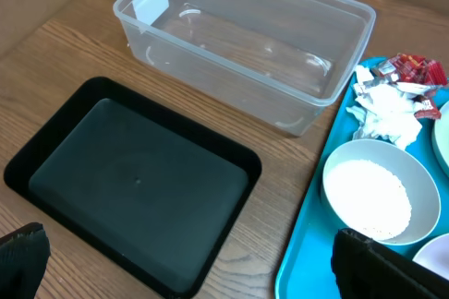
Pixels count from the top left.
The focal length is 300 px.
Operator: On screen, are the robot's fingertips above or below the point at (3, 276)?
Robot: Above.
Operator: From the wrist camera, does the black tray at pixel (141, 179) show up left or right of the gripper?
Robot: Left.
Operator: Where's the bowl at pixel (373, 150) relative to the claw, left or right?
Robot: Right.
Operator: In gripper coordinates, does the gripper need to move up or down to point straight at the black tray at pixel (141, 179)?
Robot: Down.
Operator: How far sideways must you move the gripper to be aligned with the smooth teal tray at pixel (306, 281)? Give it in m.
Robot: 0.126 m to the right.
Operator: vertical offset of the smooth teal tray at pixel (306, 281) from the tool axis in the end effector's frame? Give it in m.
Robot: 0.216 m down.
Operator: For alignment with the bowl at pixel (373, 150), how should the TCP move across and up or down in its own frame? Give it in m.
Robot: 0.220 m to the right and 0.105 m down.
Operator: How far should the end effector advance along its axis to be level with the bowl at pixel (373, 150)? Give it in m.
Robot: 0.244 m.
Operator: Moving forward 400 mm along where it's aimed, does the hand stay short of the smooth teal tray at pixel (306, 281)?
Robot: Nope.
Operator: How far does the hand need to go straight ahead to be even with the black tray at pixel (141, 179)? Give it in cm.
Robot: 25.3 cm.
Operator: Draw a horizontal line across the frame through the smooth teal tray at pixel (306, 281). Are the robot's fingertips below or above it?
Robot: Above.
